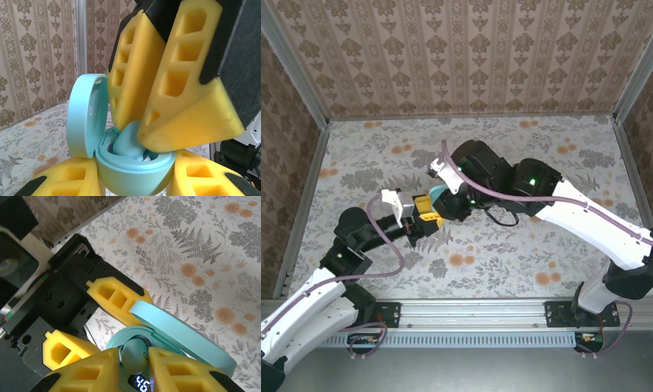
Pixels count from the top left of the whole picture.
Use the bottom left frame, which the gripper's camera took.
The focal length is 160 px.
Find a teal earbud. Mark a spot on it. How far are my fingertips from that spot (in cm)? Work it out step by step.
Where the fingertips would meet: pixel (133, 354), depth ~ 9.3 cm
Teal earbud: pixel (135, 354), depth ~ 8.8 cm
Ahead = object depth - fingertip depth = 8.8 - 9.3 = -0.5 cm
Right of the fingertips ~ 0.1 cm
Down from the fingertips ~ -0.2 cm
Total distance = sqrt(ahead**2 + right**2 + down**2) = sqrt((-0.5)**2 + 0.1**2 + (-0.2)**2) = 0.5 cm
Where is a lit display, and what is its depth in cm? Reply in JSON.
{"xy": [141, 385], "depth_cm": 9.5}
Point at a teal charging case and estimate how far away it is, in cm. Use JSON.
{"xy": [122, 340], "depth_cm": 10.1}
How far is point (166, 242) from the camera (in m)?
0.478
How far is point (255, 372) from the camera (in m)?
0.338
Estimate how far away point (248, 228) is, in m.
0.438
